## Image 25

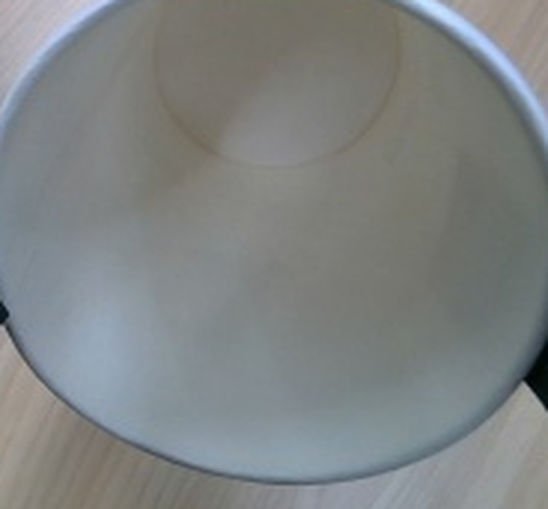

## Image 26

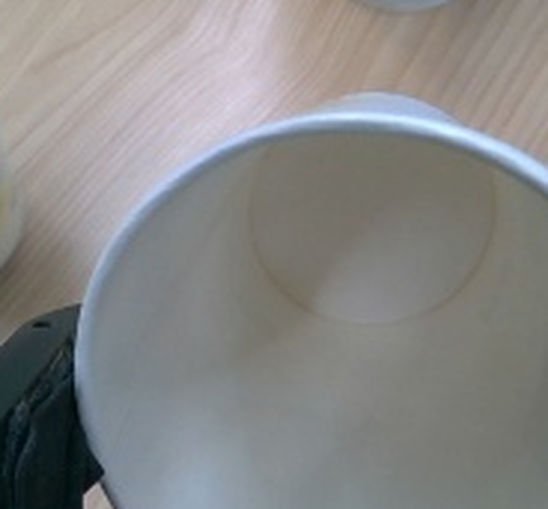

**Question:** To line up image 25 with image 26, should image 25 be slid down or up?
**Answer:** Down.

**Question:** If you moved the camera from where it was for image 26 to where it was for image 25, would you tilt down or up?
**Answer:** Down.

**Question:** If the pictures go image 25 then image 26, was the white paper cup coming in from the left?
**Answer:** Yes.

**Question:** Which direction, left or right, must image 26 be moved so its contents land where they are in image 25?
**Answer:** Left.

